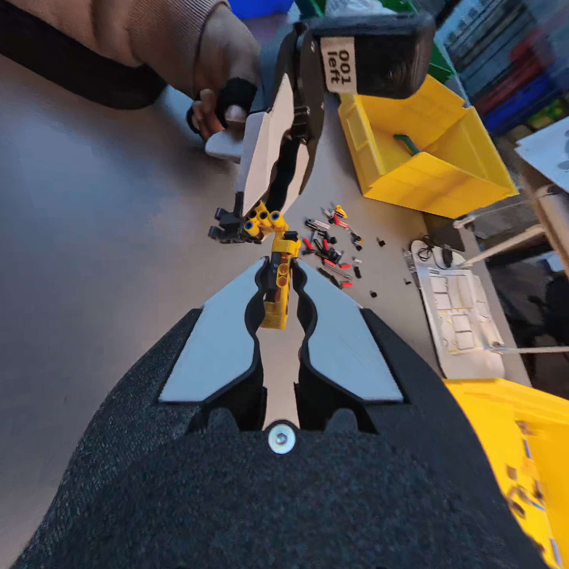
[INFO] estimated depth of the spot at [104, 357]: 169 mm
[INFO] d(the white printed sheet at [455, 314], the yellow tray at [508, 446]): 188 mm
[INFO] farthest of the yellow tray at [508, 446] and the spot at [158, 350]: the yellow tray at [508, 446]
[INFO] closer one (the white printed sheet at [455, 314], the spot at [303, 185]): the spot at [303, 185]
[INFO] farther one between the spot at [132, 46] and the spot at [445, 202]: the spot at [445, 202]
